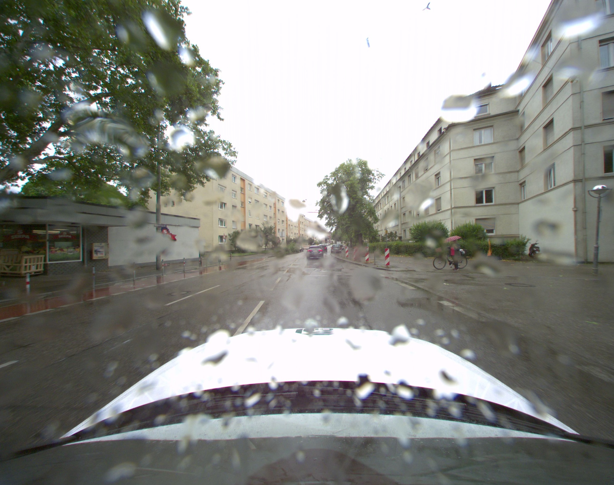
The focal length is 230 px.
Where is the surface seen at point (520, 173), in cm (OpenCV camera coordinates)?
(1952, -621, 2149)

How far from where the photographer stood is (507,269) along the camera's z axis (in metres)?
11.2

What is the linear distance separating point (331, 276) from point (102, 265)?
58.2ft

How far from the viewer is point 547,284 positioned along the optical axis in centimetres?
725

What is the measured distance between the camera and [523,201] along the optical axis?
2067cm

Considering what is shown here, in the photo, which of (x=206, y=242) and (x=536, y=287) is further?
(x=206, y=242)

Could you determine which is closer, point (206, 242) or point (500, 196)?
point (500, 196)

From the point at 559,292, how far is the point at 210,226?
3700 centimetres

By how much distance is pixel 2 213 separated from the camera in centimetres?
1064

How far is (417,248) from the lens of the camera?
2085cm

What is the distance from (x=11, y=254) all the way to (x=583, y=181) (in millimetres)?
31686

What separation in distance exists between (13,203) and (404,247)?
1070 inches

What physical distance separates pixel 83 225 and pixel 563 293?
22.3 m

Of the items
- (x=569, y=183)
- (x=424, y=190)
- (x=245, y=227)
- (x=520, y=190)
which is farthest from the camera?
(x=245, y=227)

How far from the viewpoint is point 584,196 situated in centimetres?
1322

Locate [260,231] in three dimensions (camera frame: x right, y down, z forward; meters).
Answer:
(-10.36, -1.93, 46.99)

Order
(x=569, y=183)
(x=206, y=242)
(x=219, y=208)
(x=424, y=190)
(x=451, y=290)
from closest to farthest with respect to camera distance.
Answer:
1. (x=451, y=290)
2. (x=569, y=183)
3. (x=424, y=190)
4. (x=206, y=242)
5. (x=219, y=208)

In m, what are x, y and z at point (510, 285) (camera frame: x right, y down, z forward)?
(6.28, 1.39, 7.23)

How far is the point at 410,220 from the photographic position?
3941cm

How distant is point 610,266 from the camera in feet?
38.2

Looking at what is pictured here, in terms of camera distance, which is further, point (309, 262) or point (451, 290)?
point (309, 262)

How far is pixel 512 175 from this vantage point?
71.5 feet

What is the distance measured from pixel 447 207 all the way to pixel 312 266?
16.4 m
